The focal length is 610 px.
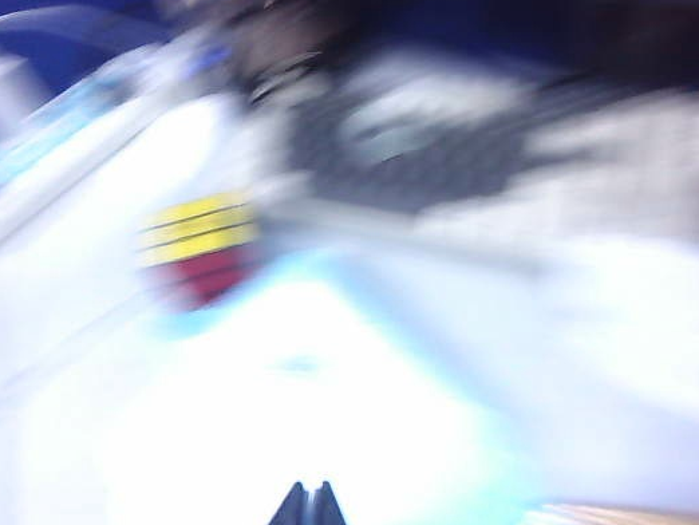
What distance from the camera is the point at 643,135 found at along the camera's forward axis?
393 millimetres

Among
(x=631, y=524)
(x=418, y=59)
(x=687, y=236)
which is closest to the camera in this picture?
(x=631, y=524)

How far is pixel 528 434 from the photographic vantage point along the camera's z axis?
0.329 metres

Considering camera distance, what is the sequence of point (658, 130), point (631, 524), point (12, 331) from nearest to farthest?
1. point (631, 524)
2. point (658, 130)
3. point (12, 331)

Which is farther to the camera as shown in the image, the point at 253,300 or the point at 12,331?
the point at 12,331

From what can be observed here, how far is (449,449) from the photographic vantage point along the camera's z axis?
0.291m

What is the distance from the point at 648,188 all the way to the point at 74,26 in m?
0.556

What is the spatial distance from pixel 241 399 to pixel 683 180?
292mm

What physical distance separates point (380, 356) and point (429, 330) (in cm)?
6.9

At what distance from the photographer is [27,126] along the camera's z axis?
0.559m

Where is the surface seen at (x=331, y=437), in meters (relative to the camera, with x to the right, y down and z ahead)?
(-0.009, 0.088, 0.307)

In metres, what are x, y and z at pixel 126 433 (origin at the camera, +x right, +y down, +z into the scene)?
(-0.139, 0.107, 0.388)

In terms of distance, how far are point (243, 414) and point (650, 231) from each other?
0.255 metres

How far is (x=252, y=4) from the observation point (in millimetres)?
516

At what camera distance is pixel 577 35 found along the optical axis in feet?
1.560

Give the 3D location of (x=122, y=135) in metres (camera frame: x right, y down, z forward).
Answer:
(-0.213, -0.119, 0.579)

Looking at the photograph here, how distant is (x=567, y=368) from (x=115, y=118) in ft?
1.530

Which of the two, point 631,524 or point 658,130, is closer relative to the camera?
point 631,524

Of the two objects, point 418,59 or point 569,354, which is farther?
point 418,59

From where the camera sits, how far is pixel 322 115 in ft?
1.653

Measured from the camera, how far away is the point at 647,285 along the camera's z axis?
1.107 ft

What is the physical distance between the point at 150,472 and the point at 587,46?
0.431 metres

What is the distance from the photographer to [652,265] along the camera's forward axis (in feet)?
1.100
